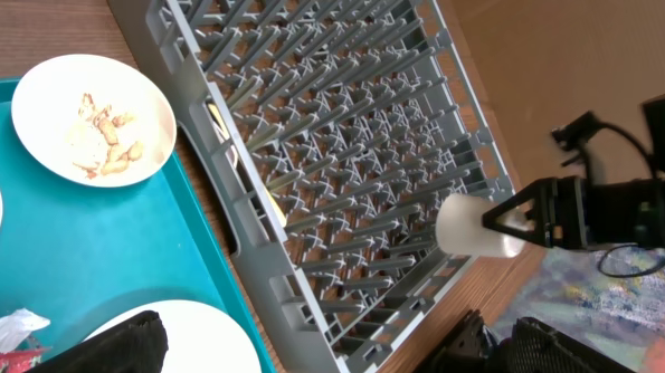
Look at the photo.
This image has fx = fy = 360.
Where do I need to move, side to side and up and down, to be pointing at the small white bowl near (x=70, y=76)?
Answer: Left 0.238m / up 0.032m
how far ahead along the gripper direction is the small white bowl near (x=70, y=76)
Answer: 0.265m
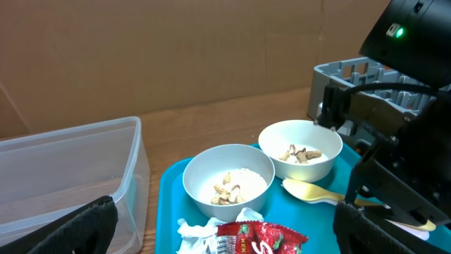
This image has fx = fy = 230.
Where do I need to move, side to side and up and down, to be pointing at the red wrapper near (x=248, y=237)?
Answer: Right 0.020m / down 0.096m
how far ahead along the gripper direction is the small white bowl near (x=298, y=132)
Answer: 0.282m
